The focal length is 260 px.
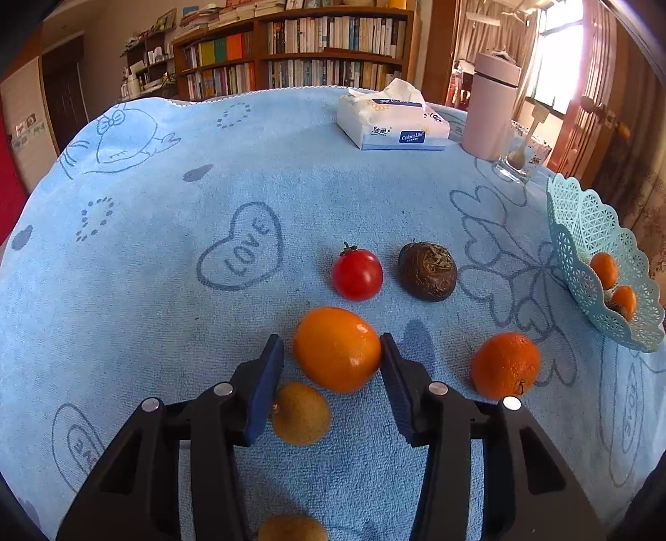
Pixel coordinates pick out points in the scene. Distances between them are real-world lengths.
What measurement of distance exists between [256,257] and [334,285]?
2.24 inches

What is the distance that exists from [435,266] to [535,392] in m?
0.109

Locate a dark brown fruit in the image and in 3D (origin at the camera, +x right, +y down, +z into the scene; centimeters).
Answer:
(428, 271), at (5.6, -0.2, 14.0)

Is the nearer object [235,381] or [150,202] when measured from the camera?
[235,381]

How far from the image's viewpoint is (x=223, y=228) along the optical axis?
0.176 metres

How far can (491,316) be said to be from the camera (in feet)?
0.469

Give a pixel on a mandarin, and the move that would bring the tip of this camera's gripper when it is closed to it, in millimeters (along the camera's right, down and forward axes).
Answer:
(506, 365), offset (83, 8, -36)

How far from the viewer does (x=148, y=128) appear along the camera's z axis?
26.1cm

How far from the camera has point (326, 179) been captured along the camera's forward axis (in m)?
0.216

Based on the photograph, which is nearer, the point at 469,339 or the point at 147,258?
the point at 469,339

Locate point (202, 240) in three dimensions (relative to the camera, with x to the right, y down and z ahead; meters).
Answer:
(-0.093, -0.024, 0.168)

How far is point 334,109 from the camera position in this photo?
1.067ft

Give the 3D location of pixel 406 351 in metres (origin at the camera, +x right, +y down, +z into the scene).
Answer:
(0.041, 0.041, 0.130)

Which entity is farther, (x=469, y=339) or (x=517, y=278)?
(x=517, y=278)

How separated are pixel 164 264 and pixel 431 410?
17.8 cm

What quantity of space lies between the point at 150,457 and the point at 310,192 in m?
0.202

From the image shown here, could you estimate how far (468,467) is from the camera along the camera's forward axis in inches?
1.65

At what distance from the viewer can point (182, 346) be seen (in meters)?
0.121

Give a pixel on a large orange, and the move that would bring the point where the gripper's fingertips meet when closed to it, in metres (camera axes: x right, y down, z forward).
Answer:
[337,350], offset (0.003, -0.004, -0.030)

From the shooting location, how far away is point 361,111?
24.0cm

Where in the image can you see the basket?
(583,225)

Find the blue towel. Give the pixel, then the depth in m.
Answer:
[167, 333], 0.125 m

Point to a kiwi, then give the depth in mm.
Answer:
(301,414), 88 mm
